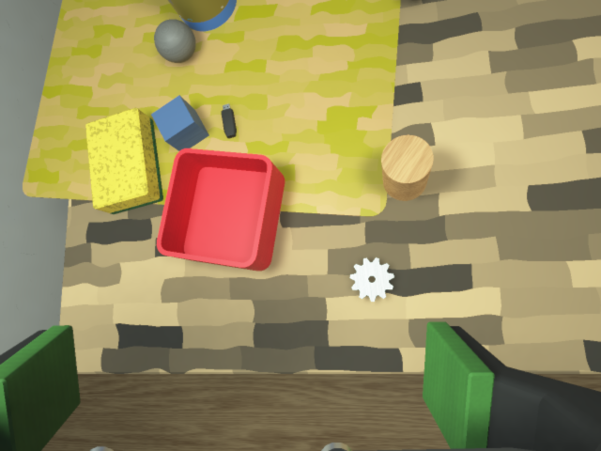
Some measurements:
1. How far away does the cylinder at (406, 166) sit from the point where this was shot? In millimeters, please.
320
2. Depth reading at the block at (179, 124)? In millimeters, please.
401
3. From the camera, how far is the gear at (364, 279)? In millimeters, please.
362
4. I'd like the distance from the camera to the spot at pixel (539, 116). In millimeters, please.
364
5. what's the real distance the block at (179, 124) to the tray at (222, 209)
In millimeters, please.
92
6. how far apart the cylinder at (406, 166) and the sponge at (123, 162)
In millimeters, please.
278
7. What's the distance from my viewpoint to the sponge at (123, 162)? In millimeters, please.
412
8. Determine whether the ball at (175, 40) is positioned at a distance of less than 800 millimetres from the camera. Return a boolean.
true
